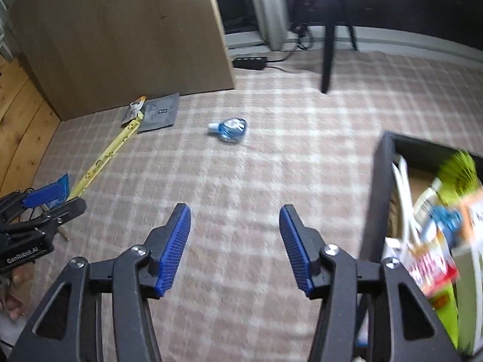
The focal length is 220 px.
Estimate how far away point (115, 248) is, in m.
0.25
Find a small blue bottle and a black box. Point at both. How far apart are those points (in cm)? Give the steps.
Small blue bottle: pixel (230, 129), depth ≈ 29.1 cm
Black box: pixel (385, 170), depth ≈ 17.6 cm
Gap across the image ≈ 16.0 cm
Depth gap = 29.1 - 17.6 = 11.5 cm
Straight-line distance = √(gap across the image² + depth gap²) = √(16.0² + 11.5²) = 19.7 cm
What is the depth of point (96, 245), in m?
0.26
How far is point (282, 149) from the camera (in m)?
0.27
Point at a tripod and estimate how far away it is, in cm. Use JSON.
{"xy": [327, 57], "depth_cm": 27.2}
